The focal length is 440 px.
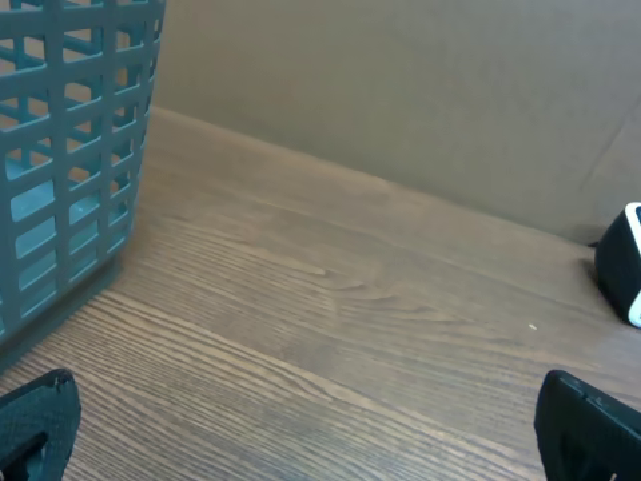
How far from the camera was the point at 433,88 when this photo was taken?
1.806 ft

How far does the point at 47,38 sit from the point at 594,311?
51.5 cm

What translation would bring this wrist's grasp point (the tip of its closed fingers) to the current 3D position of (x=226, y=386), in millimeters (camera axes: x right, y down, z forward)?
(-57, 62, 188)

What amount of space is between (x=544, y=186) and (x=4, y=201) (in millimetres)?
576

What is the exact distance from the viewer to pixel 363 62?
55.9 centimetres

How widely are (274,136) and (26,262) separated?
0.46 m

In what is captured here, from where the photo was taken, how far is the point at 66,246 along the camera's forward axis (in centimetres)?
23.8

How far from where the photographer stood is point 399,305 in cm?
39.5

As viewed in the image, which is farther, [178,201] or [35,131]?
[178,201]

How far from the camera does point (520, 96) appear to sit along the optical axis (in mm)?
528

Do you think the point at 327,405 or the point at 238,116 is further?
the point at 238,116

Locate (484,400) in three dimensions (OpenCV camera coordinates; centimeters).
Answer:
(12.1, 11.8, 32.6)

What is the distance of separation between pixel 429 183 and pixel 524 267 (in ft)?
0.57

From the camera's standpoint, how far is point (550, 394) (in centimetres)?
8.5

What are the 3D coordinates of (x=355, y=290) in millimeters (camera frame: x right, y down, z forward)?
(32, 46, 398)

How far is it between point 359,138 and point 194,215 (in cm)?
27.5

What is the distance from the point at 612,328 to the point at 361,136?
367mm

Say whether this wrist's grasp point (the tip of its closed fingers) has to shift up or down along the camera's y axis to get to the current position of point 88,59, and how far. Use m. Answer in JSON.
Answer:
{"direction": "up", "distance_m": 0.122}

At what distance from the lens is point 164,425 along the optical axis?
251mm

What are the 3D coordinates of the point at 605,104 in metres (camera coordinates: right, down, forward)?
(0.326, -0.156, 0.508)

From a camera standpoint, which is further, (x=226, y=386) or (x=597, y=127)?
(x=597, y=127)

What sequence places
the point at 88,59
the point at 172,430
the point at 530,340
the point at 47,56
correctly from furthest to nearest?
the point at 530,340 > the point at 172,430 > the point at 88,59 > the point at 47,56

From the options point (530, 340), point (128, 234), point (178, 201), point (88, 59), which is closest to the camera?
point (88, 59)

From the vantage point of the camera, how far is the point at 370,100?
57.8 centimetres

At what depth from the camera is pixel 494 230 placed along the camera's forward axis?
564 mm

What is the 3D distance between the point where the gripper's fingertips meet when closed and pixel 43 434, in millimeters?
51

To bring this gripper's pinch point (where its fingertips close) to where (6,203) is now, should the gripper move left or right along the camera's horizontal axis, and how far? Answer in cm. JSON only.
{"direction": "left", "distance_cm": 13.5}
